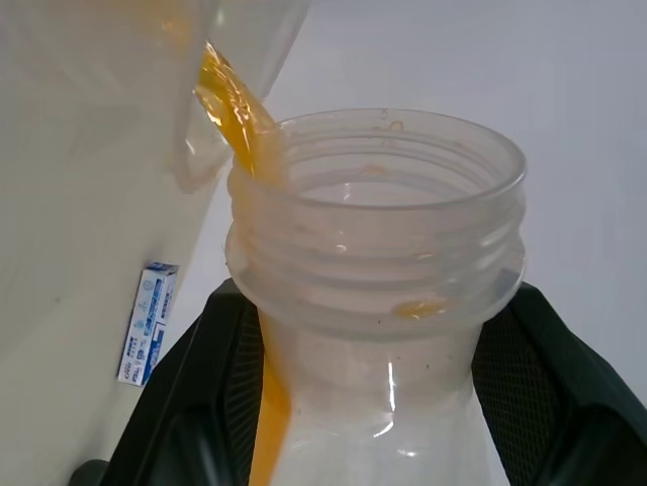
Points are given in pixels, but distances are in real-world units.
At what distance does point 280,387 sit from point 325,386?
0.01 metres

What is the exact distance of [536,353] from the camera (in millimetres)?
66

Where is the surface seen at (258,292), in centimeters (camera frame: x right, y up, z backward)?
(-1.1, -1.0, -7.6)

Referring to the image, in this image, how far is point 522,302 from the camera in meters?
0.07

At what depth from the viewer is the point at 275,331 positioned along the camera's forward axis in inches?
2.97

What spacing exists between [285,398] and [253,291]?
2.8 centimetres

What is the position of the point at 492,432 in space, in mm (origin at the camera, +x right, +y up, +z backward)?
(34, -37, -78)

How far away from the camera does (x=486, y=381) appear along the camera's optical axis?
0.08 metres

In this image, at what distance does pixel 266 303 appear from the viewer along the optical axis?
0.245 ft

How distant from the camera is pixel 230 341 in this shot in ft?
0.22

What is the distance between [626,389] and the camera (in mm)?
61

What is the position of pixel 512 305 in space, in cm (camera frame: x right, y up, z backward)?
(3.6, -1.2, -7.3)

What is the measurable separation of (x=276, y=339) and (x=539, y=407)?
4.6 cm

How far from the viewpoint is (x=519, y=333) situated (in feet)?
0.23

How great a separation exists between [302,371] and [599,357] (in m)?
0.05

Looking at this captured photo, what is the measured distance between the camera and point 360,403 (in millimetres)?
84
